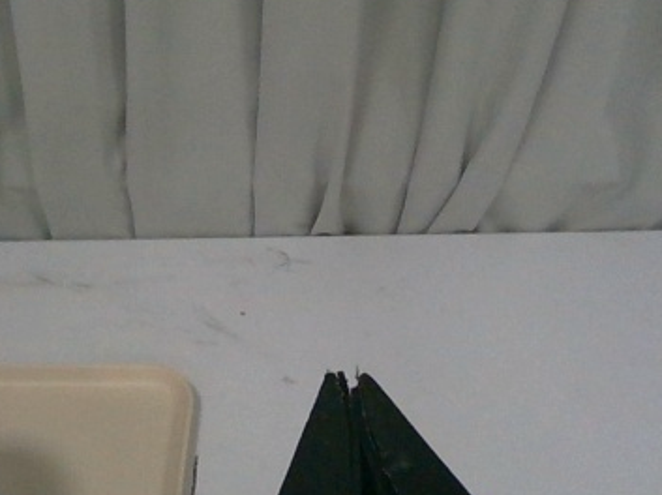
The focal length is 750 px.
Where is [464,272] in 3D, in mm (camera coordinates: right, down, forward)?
(105, 20, 612)

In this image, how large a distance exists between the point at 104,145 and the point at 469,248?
12.28 inches

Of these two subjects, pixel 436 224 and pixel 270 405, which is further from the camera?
pixel 436 224

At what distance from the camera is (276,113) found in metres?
0.546

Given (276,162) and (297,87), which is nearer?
(297,87)

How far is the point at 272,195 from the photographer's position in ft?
1.982

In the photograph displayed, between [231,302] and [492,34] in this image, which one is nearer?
[492,34]

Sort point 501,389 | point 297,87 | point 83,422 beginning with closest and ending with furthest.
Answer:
1. point 83,422
2. point 501,389
3. point 297,87

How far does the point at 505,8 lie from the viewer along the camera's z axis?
1.678 feet

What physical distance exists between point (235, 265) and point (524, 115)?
0.250 metres

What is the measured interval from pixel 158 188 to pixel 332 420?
523 millimetres

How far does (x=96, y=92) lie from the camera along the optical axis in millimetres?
520

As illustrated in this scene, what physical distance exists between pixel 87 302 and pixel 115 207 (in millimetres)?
89

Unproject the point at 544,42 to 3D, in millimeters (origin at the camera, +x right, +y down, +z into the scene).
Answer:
(146, -142, 525)

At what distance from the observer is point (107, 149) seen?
21.90 inches

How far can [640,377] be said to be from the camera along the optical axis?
51.5 cm

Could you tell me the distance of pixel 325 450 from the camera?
83 mm

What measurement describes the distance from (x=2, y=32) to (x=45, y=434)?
0.275 metres

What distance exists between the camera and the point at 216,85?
0.534 m

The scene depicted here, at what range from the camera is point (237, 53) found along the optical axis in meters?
0.520

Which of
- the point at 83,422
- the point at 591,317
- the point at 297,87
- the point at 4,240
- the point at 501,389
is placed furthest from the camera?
the point at 4,240

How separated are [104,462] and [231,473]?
0.073 metres

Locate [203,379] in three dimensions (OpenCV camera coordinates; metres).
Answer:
(-0.084, 0.086, 0.487)
